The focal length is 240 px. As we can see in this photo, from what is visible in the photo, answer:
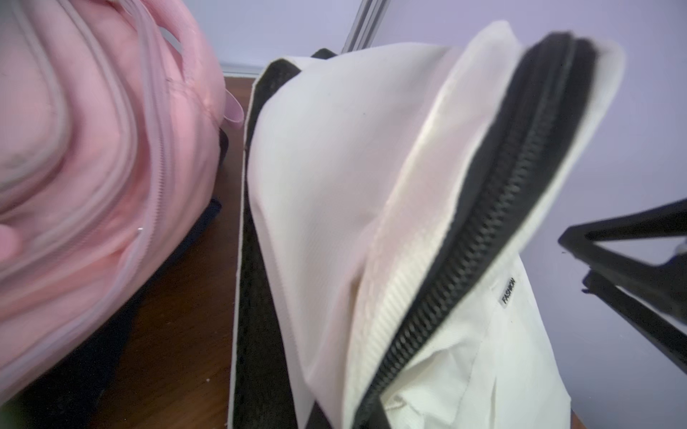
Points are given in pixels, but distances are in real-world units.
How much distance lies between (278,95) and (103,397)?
21.0cm

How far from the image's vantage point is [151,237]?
13.2 centimetres

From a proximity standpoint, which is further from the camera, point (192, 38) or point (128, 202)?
point (192, 38)

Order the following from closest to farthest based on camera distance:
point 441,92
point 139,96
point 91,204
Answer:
point 441,92
point 91,204
point 139,96

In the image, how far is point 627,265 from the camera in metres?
0.13

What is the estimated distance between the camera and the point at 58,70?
10.6 cm

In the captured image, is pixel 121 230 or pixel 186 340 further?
pixel 186 340

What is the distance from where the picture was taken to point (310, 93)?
11.2cm

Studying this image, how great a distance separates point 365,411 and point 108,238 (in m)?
0.14

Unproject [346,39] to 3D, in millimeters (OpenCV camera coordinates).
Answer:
(6, -310, 444)

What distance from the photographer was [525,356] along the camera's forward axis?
231 mm

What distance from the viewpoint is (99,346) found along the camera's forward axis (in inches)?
6.21

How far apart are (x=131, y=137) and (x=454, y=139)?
0.15m

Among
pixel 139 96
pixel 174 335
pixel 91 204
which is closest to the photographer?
pixel 91 204

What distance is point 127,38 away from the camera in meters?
0.13

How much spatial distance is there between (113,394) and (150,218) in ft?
0.40

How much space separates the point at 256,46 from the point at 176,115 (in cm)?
28.9

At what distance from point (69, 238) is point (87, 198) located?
0.02 metres

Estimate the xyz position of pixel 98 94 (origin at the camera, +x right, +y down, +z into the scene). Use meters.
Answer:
(-0.117, -0.056, 0.115)

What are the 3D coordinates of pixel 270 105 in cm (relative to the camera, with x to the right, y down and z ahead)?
(-3.6, -5.2, 11.9)

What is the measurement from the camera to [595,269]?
0.466ft

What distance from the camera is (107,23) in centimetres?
12.9

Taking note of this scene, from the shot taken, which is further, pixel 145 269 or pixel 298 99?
pixel 145 269
